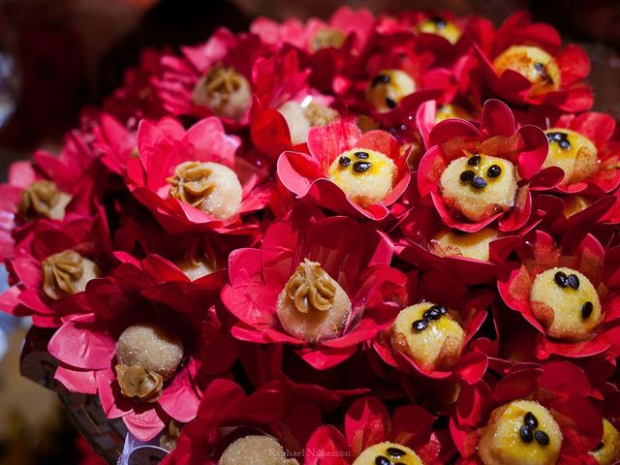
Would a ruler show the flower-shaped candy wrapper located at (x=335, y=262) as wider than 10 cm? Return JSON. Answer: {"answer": false}
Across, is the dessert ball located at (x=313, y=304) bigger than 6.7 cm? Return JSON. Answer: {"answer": false}
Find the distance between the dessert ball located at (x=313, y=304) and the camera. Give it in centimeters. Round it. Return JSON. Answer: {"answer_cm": 39}
